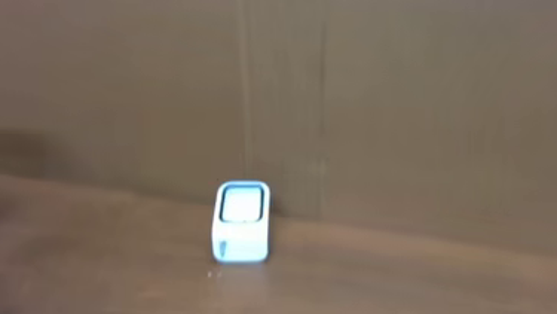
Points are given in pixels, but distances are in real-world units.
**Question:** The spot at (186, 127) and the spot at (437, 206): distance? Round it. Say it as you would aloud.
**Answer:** forty-eight centimetres

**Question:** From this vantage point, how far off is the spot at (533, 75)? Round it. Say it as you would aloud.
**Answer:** sixty-eight centimetres

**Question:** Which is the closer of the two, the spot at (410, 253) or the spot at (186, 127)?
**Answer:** the spot at (410, 253)

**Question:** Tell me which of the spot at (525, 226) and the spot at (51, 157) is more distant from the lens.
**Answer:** the spot at (51, 157)

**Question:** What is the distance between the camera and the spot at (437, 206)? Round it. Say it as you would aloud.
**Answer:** eighty-two centimetres

